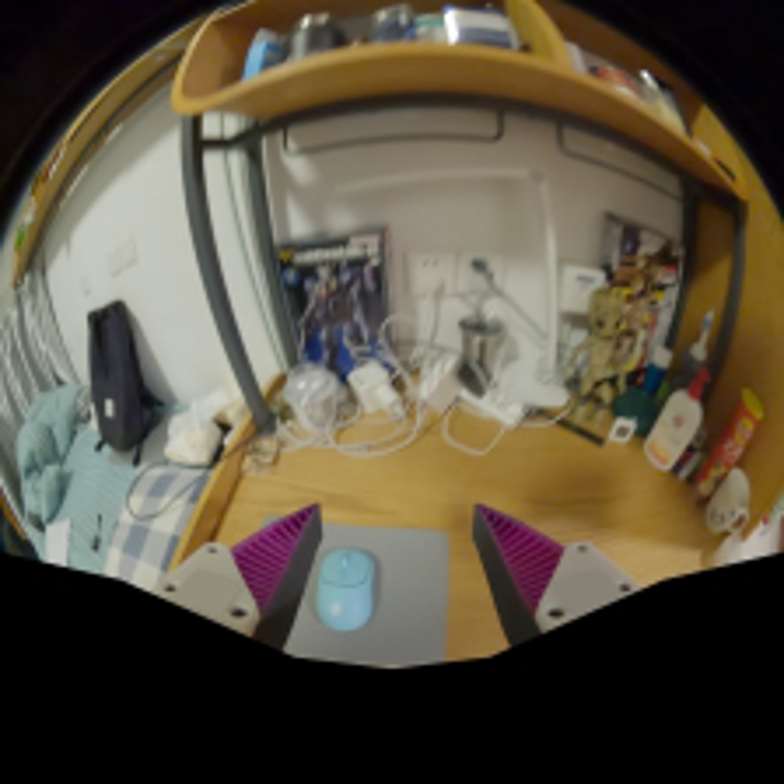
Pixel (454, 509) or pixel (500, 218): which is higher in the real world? Of pixel (454, 509) and pixel (500, 218), pixel (500, 218) is higher.
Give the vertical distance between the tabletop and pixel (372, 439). Measured up from the tabletop, pixel (372, 439) is at 0 mm.
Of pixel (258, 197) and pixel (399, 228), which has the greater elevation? The one that's higher is pixel (258, 197).
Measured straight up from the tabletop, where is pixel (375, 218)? Pixel (375, 218) is 320 mm above the tabletop.
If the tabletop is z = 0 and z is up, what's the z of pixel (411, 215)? Relative to the tabletop, the height of pixel (411, 215) is 321 mm.
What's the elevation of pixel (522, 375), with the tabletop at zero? Pixel (522, 375) is 25 mm above the tabletop.
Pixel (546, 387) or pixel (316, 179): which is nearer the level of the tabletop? The one that's lower is pixel (546, 387).
